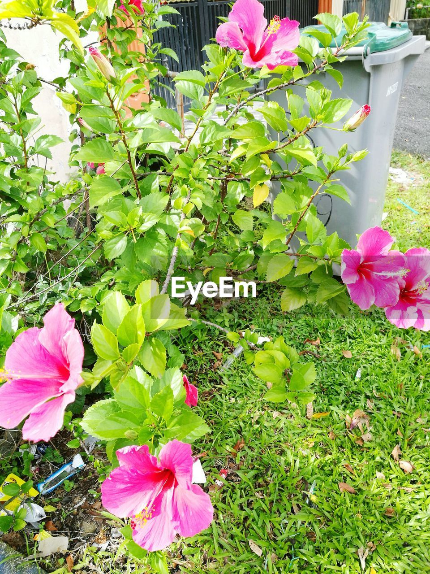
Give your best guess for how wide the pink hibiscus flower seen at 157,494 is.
11.2 cm.
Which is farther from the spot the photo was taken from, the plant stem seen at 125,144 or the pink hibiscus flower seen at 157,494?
The plant stem.
